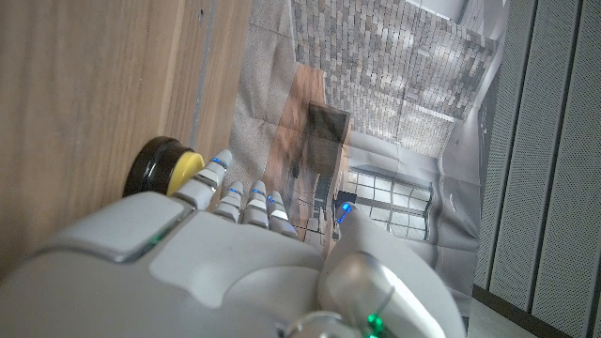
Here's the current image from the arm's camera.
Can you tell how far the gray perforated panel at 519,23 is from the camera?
The camera is 123.8 cm from the gray perforated panel at 519,23.
